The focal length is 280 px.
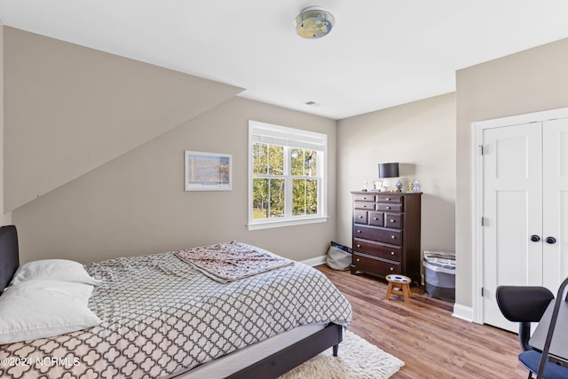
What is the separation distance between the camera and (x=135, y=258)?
267 centimetres

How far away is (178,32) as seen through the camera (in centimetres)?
221

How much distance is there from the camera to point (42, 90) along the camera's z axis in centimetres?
223

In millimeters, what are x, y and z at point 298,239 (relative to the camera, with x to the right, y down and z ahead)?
(239, 810, 4523)

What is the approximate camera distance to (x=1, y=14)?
1967 mm

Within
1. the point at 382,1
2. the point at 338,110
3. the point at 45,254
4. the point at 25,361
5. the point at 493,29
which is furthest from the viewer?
the point at 338,110

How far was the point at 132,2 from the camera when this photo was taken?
185cm

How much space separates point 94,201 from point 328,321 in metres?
2.50

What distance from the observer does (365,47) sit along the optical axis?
2432 millimetres

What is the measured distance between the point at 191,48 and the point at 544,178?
10.7ft

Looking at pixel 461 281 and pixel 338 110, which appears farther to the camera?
pixel 338 110

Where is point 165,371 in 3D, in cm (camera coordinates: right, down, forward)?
(-61, 93, 142)

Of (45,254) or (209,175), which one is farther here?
(209,175)

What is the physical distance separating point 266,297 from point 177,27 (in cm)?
213

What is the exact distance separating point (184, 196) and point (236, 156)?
90 centimetres

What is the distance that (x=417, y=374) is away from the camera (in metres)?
2.01

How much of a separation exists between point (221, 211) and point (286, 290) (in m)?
1.93

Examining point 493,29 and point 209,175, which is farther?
point 209,175

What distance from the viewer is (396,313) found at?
9.74 feet

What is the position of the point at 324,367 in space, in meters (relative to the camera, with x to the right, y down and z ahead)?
(0.30, 1.32, 2.07)

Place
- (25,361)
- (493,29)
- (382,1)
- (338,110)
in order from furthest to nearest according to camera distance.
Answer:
1. (338,110)
2. (493,29)
3. (382,1)
4. (25,361)

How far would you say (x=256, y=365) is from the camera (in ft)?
5.65

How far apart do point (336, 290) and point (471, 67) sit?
8.48 feet
